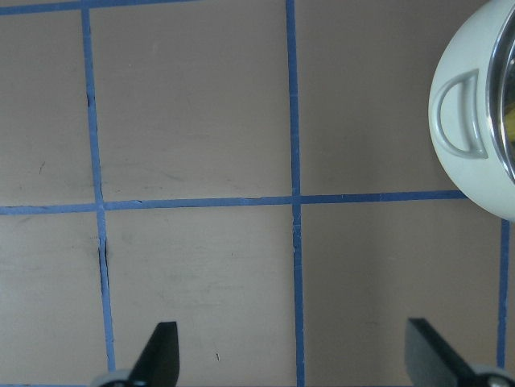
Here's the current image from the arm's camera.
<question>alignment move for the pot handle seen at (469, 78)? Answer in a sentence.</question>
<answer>Getting the TCP in line with the pot handle seen at (469, 78) takes 6.3 in right and 5.4 in up.</answer>
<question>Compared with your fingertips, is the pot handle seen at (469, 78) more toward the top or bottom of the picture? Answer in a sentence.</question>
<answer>The pot handle seen at (469, 78) is closer to the top edge than the fingertips.</answer>
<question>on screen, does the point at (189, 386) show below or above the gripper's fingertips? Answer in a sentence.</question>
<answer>The point at (189, 386) appears below the gripper's fingertips in the image.</answer>
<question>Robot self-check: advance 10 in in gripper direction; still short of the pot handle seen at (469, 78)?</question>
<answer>nope</answer>
